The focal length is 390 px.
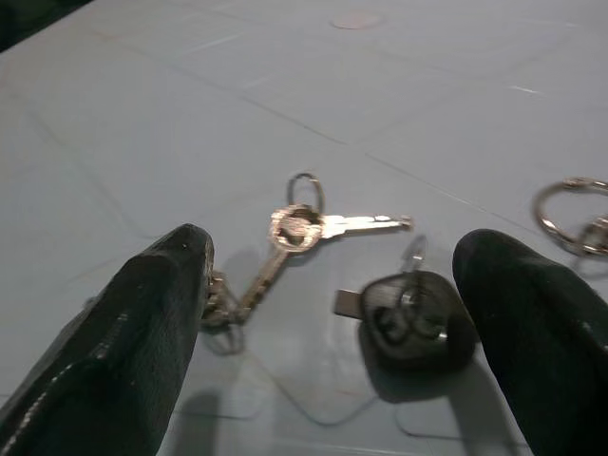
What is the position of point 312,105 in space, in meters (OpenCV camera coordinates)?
(0.005, -0.071, 0.237)

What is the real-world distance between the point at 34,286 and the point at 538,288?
0.540 ft

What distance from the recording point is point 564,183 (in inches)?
6.05

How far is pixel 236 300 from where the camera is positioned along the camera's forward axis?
0.424 feet

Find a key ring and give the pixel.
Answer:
[570,215]

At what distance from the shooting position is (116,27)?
0.446 m

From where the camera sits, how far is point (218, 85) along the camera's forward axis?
28.0 centimetres

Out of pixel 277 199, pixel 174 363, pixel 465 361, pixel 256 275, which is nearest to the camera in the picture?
pixel 174 363

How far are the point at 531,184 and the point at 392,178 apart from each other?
0.055m

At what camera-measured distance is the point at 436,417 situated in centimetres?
9.4

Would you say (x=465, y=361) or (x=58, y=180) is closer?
(x=465, y=361)

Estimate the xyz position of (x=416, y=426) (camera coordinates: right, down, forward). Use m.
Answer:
(0.028, 0.050, 0.094)

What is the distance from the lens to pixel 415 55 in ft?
0.914

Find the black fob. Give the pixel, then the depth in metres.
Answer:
[412,317], 0.105 metres

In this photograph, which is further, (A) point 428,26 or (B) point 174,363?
(A) point 428,26

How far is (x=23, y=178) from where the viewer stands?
21.0 centimetres

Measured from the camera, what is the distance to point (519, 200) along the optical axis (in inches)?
5.88

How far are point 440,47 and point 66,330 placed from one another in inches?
11.87

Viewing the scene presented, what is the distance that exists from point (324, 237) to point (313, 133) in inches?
3.34
